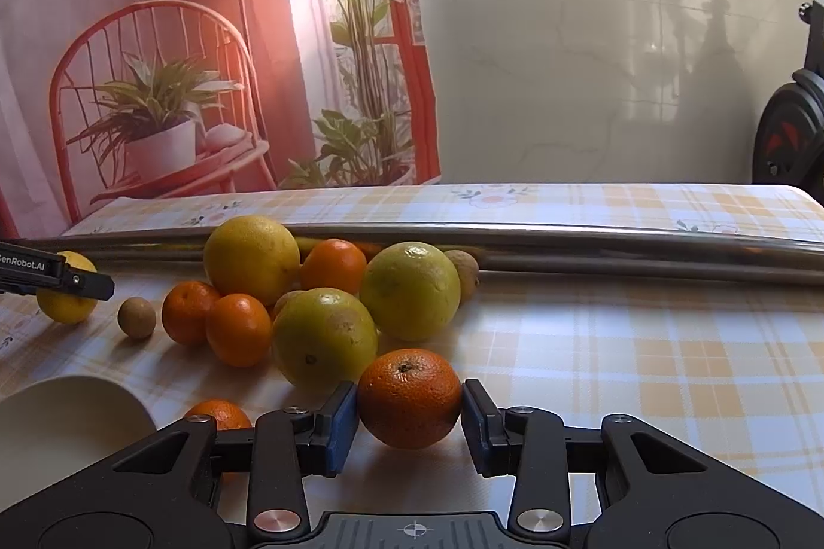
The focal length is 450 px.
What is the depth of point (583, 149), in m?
1.21
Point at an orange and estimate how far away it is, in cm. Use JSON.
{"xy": [408, 395], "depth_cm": 12.4}
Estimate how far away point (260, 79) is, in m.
0.78
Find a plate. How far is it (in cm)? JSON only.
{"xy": [56, 427], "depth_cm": 17.2}
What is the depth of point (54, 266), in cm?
21.4
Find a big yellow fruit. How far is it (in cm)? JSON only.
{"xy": [252, 257], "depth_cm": 23.5}
